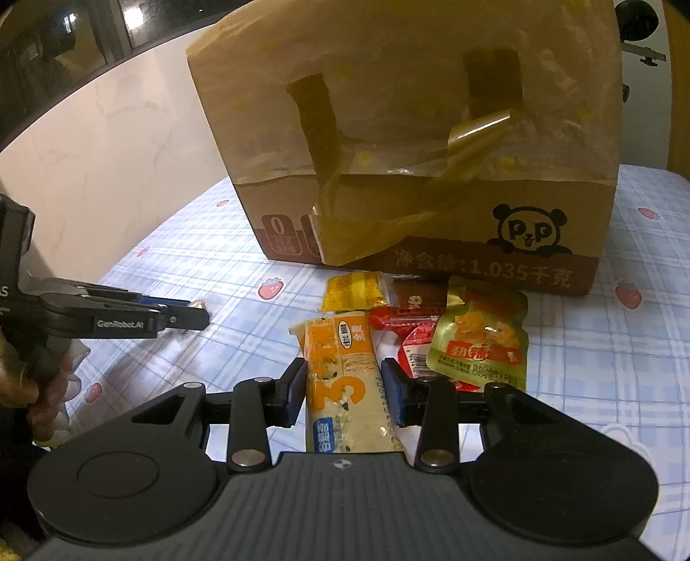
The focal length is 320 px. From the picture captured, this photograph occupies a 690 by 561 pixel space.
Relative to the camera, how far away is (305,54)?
6.08 inches

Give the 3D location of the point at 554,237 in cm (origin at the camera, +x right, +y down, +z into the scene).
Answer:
(12.8, -2.8, 16.4)

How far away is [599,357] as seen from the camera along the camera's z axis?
14.3 centimetres

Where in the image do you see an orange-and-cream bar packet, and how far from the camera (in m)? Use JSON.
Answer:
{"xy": [345, 380], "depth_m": 0.121}

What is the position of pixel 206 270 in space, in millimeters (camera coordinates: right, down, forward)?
(-152, -14, 334)

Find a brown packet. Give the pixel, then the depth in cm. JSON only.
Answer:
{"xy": [413, 297], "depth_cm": 20.8}

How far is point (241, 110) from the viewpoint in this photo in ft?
0.663

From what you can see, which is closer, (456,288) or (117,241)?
(456,288)

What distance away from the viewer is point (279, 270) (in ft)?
0.966

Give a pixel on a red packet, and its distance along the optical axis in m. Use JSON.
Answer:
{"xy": [410, 332], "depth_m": 0.183}

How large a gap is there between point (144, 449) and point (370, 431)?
0.074 m

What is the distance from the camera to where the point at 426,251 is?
0.719ft

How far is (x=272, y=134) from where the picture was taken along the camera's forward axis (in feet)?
0.679

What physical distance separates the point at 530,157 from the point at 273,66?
0.162 meters

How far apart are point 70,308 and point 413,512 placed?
19.5 centimetres

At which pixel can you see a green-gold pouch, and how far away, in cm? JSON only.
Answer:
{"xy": [482, 332], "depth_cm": 16.4}

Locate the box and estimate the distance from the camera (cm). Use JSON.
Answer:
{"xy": [410, 151], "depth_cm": 17.1}

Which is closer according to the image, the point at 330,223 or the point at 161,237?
the point at 330,223

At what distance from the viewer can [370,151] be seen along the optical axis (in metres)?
0.183

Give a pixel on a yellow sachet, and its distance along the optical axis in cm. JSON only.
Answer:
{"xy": [354, 291], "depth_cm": 21.6}

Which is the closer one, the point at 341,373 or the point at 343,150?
the point at 341,373

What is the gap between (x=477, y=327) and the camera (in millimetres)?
166

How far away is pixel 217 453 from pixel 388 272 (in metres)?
0.175
